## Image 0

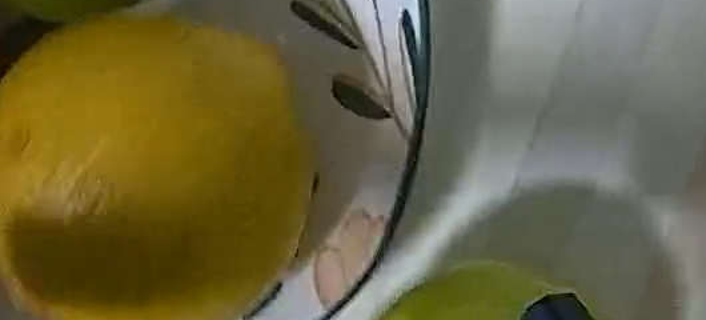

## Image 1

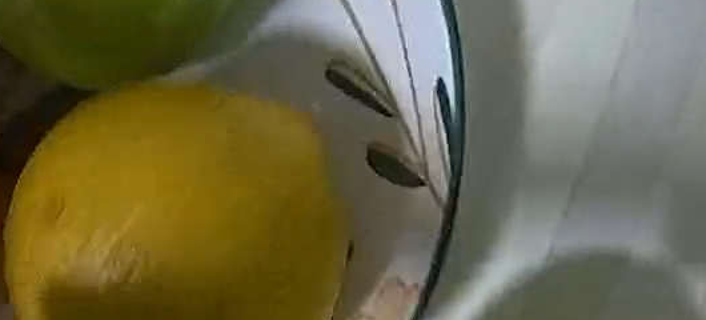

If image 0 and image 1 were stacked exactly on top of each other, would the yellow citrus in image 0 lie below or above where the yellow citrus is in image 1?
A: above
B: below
A: above
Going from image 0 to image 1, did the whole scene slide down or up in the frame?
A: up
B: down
B: down
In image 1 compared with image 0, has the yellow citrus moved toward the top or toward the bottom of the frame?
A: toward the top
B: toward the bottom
B: toward the bottom
